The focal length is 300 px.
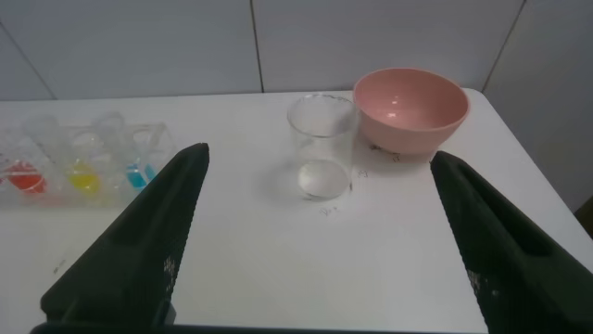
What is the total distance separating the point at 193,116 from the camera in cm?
51.2

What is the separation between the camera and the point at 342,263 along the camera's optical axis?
1.049 feet

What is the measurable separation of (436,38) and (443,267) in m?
0.359

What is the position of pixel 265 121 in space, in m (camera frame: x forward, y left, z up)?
(0.492, 0.047, 0.080)

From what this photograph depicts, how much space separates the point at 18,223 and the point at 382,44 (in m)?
0.569

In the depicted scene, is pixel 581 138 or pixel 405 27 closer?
pixel 405 27

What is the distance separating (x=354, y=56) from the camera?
0.498 m

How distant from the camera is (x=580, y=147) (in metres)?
0.638

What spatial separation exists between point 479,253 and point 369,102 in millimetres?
391

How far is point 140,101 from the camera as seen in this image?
0.550 meters

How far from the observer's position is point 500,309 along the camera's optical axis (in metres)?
0.079

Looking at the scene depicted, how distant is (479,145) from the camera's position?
0.435 metres

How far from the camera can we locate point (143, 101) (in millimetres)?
550

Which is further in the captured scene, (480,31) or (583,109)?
(583,109)

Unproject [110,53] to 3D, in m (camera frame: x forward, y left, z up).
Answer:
(0.500, 0.308, 0.196)

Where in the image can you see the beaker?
[322,147]

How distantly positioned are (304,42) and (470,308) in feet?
1.375

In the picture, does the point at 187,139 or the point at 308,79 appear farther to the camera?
the point at 308,79
